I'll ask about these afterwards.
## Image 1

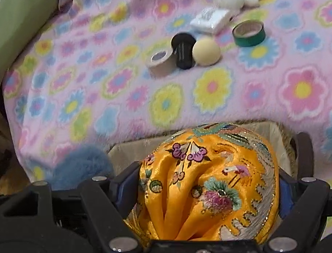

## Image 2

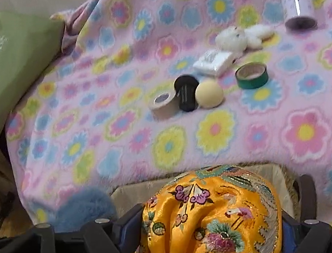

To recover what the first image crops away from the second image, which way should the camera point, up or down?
up
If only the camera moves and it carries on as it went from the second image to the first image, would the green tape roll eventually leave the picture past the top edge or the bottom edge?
the top edge
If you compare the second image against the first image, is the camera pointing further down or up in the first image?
down
